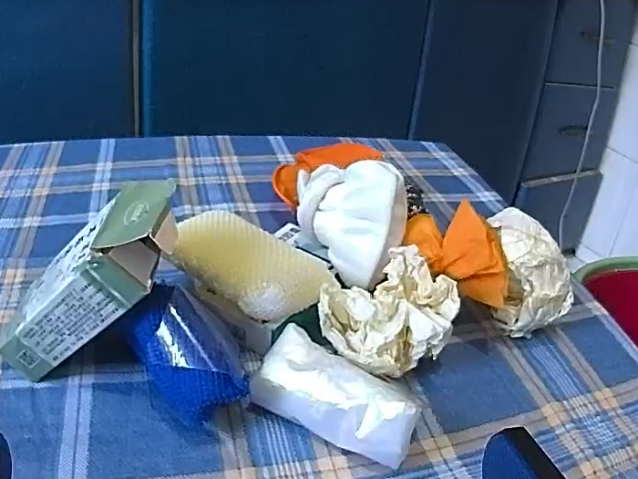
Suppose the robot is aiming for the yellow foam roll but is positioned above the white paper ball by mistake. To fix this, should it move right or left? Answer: Left
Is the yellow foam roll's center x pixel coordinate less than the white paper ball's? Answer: Yes
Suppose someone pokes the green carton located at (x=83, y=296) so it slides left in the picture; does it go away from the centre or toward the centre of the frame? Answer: Away from the centre
